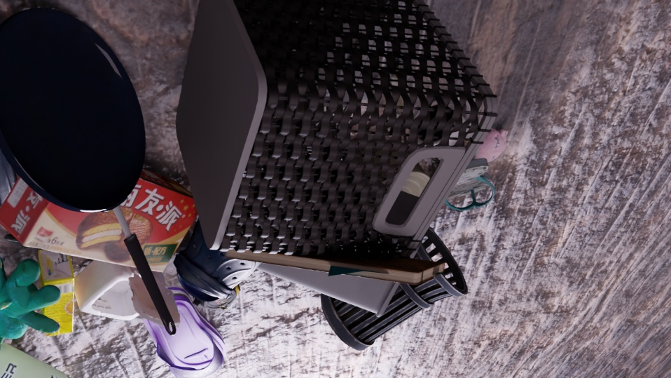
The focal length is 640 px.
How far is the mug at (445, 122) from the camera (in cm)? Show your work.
Edge pixels: (414, 119), (481, 119)
Actual span ≈ 10.0 cm
Span in the image = 481 - 414 = 67 px
Depth = focal length × actual span / span in the image = 640 × 10.0 / 67 = 95.5 cm
